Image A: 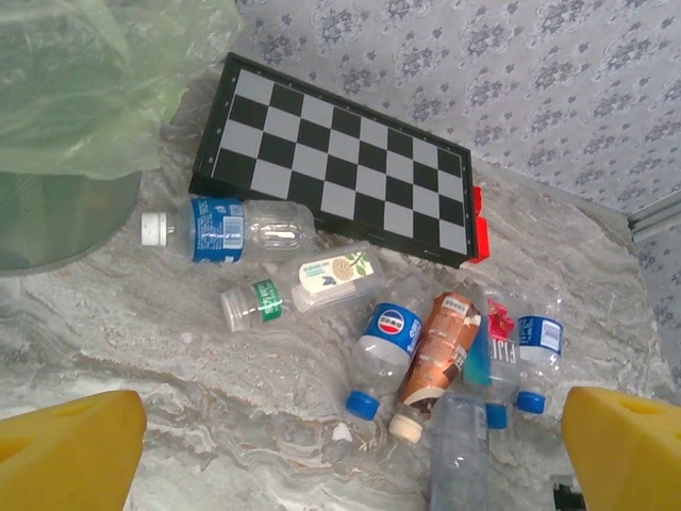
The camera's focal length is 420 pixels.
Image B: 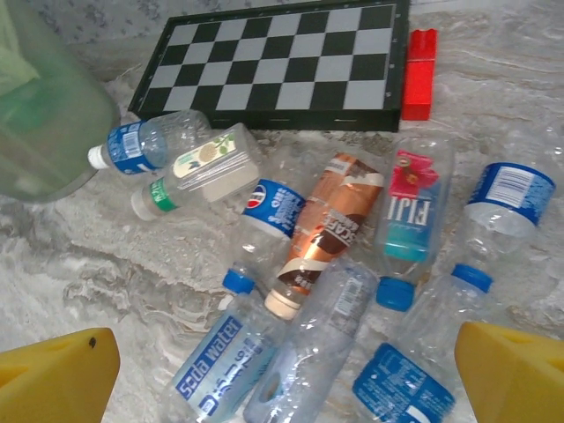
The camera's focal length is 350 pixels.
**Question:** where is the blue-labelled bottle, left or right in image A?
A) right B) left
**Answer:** B)

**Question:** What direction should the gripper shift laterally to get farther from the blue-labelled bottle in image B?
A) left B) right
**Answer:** A)

